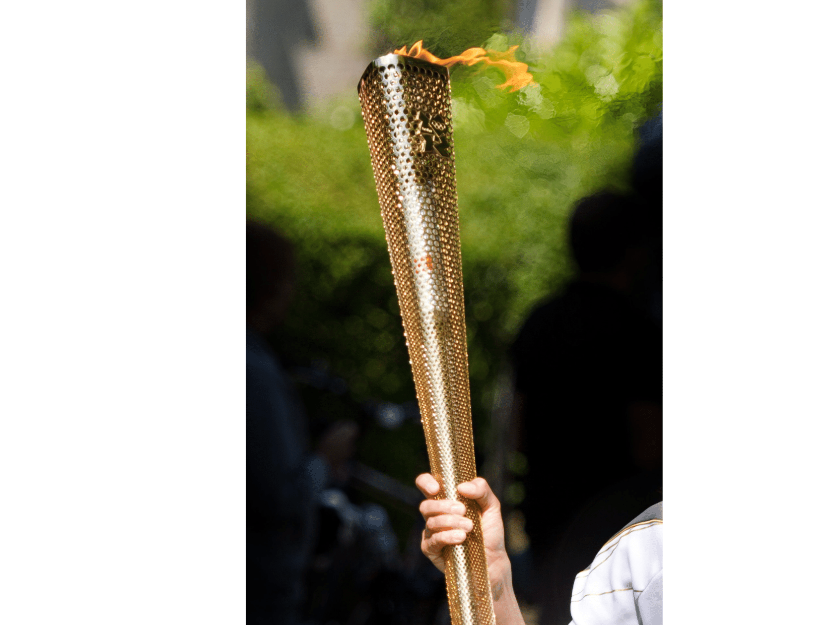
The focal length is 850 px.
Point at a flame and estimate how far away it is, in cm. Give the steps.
Location: (476, 57)
Edge pixels: (393, 50), (530, 74)
Size in the image = √((530 - 393)² + (74 - 50)²) = 139 px
Real size ≈ 15.5 cm
Distance from the camera = focal length · real size / size in the image = 850 · 15.5 / 139 = 94.8 cm
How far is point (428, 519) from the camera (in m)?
0.933
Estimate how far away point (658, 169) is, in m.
0.956
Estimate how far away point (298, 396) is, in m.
0.965
